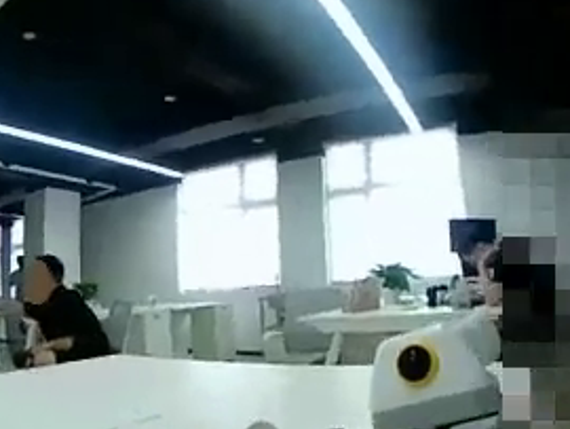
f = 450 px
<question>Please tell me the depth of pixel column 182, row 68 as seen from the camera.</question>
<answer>Approximately 332.3 centimetres.</answer>
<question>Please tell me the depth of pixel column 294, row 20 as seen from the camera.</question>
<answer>Approximately 283.3 centimetres.</answer>
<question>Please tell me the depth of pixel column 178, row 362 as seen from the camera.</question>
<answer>Approximately 112.2 centimetres.</answer>
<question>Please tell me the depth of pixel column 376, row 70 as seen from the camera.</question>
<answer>Approximately 316.4 centimetres.</answer>
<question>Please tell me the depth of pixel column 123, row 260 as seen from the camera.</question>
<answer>Approximately 579.0 centimetres.</answer>
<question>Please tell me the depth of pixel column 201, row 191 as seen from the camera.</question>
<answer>Approximately 568.7 centimetres.</answer>
